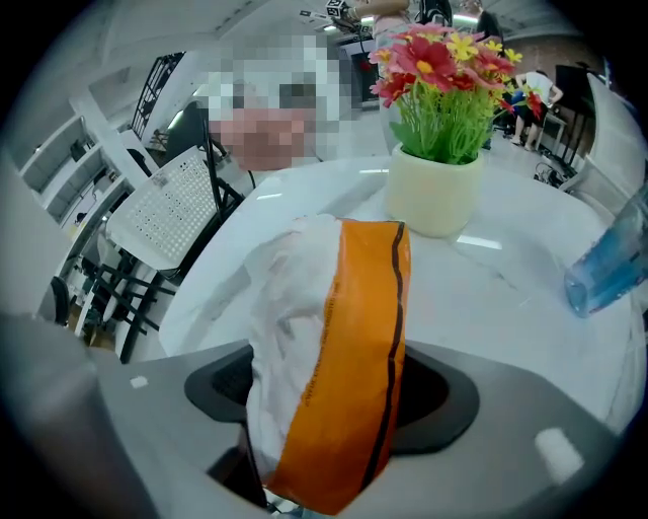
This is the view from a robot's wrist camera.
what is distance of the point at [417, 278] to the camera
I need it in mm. 132 millimetres
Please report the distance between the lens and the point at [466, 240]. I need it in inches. 5.3 inches
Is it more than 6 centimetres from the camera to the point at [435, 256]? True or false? True
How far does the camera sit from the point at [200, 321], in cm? 17.1 centimetres
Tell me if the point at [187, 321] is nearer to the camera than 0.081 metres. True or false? False
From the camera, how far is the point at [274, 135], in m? 0.802 metres
